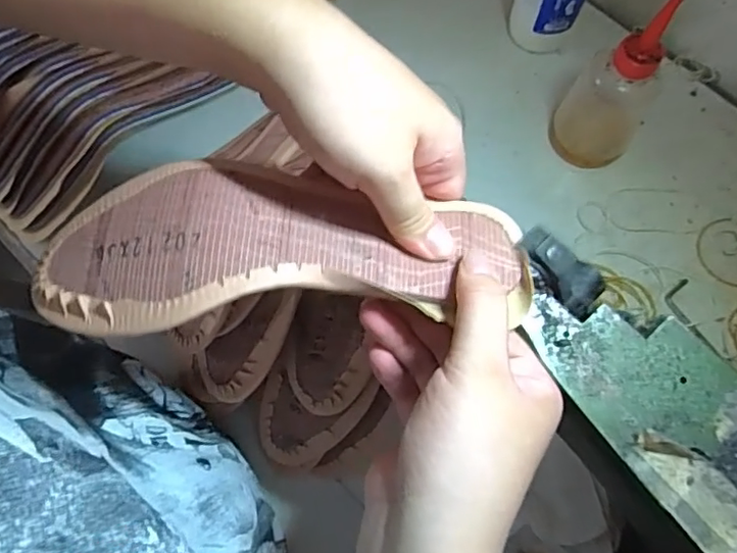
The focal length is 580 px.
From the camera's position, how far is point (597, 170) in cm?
48.6

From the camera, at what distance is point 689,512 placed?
0.801ft

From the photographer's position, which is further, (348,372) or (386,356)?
(348,372)

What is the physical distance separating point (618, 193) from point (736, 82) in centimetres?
14.8

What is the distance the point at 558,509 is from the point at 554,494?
1.0 centimetres

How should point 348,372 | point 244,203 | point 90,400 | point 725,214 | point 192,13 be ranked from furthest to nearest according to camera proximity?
point 725,214 > point 348,372 > point 90,400 > point 244,203 > point 192,13

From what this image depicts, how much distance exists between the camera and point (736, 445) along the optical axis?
250mm

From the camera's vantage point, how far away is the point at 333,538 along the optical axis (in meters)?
0.402

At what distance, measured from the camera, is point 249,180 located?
26.4 centimetres

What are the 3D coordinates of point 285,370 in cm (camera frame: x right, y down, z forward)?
(-5.9, 6.7, 41.6)

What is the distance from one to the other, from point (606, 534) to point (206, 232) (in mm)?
332

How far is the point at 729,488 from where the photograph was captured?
24.5 cm

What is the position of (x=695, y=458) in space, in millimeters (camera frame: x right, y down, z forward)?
(140, 78, 250)

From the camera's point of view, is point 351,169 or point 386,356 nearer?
point 351,169

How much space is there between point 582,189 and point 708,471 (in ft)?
0.935

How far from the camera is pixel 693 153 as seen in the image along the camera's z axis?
0.487 metres

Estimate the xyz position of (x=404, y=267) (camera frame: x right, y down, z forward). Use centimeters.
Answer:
(1.7, -0.4, 26.8)

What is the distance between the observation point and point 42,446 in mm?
214

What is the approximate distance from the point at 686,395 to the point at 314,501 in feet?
0.864

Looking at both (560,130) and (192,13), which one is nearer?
(192,13)

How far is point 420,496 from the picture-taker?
8.27 inches

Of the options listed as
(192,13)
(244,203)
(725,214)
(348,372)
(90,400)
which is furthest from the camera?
(725,214)

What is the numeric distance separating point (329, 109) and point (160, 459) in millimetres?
221
